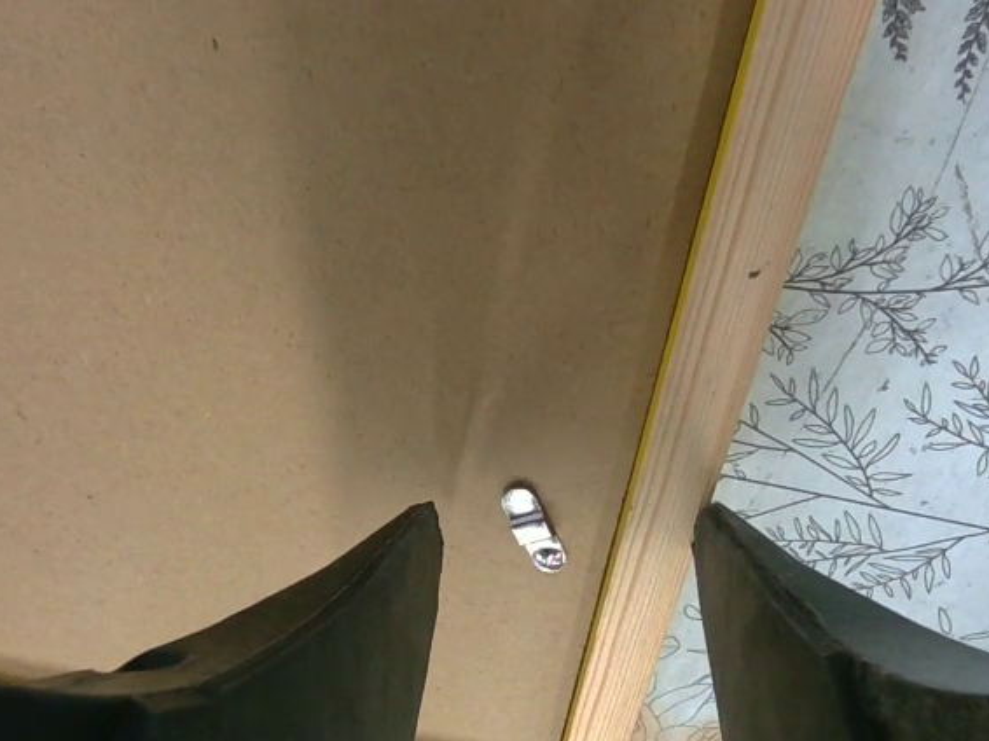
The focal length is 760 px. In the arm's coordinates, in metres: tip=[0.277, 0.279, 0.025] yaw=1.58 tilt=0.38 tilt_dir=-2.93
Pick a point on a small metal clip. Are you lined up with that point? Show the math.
Small metal clip: at (528, 519)
Where the gripper would land: (571, 486)
Gap right in the image ≈ -0.009 m
Gap up in the image ≈ -0.008 m
Image right, in the arm's axes = (cos(yaw), sin(yaw)) = (cos(1.58), sin(1.58)) = (-0.009, 1.000)
Image up, in the arm's axes = (-sin(yaw), cos(yaw)) = (-1.000, -0.009)
Move = gap right × image right + gap up × image up = -0.009 × (-0.009, 1.000) + (-0.008) × (-1.000, -0.009) = (0.008, -0.009) m
Target = tip + move = (0.277, 0.279) + (0.008, -0.009) = (0.285, 0.270) m
Distance to move = √(0.008² + (-0.009)²) = 0.012 m
Lined up (within 0.02 m)? 0.012 < 0.02, so yes
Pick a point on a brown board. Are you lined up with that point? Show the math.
Brown board: at (255, 245)
Where the gripper would land: (571, 486)
Gap right in the image ≈ -0.057 m
Gap up in the image ≈ 0.053 m
Image right, in the arm's axes = (cos(yaw), sin(yaw)) = (cos(1.58), sin(1.58)) = (-0.009, 1.000)
Image up, in the arm's axes = (-sin(yaw), cos(yaw)) = (-1.000, -0.009)
Move = gap right × image right + gap up × image up = -0.057 × (-0.009, 1.000) + 0.053 × (-1.000, -0.009) = (-0.052, -0.057) m
Target = tip + move = (0.277, 0.279) + (-0.052, -0.057) = (0.225, 0.222) m
Distance to move = √((-0.052)² + (-0.057)²) = 0.077 m
Lined up (within 0.02 m)? 0.077 ≥ 0.02, so no
